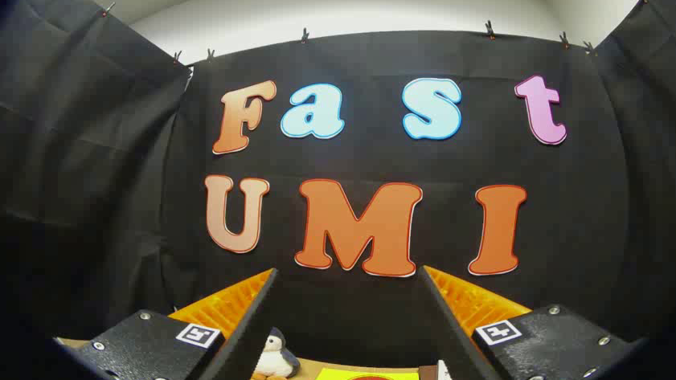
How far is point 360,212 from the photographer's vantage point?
755mm

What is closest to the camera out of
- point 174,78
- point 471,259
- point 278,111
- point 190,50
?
point 471,259

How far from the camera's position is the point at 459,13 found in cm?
119.9

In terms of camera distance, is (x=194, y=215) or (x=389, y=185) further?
(x=194, y=215)

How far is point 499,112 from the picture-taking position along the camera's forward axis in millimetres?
680

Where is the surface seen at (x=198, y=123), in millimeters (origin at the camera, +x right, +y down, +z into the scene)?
(-664, -343, 1091)

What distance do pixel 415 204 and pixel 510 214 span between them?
282 mm

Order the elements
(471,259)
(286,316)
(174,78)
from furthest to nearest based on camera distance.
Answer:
(174,78) > (286,316) > (471,259)

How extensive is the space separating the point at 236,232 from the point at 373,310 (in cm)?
54.7

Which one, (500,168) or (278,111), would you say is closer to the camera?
(500,168)

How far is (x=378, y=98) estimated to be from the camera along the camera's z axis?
2.660ft

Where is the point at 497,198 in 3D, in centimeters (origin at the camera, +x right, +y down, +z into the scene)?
(44.4, 4.0, 64.7)

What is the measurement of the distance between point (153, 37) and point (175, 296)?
263.2 cm

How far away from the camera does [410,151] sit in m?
0.749

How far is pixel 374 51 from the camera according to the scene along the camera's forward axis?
2.824 feet

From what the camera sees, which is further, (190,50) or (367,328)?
(190,50)

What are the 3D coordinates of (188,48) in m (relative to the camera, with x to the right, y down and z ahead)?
(-1.180, -1.200, 1.511)

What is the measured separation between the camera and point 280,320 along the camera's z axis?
2.545 feet

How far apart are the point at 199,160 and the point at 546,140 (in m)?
1.320

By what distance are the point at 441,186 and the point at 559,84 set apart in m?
0.645

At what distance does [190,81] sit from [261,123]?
2.436 ft

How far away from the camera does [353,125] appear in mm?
818

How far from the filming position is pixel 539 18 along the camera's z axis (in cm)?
106.4
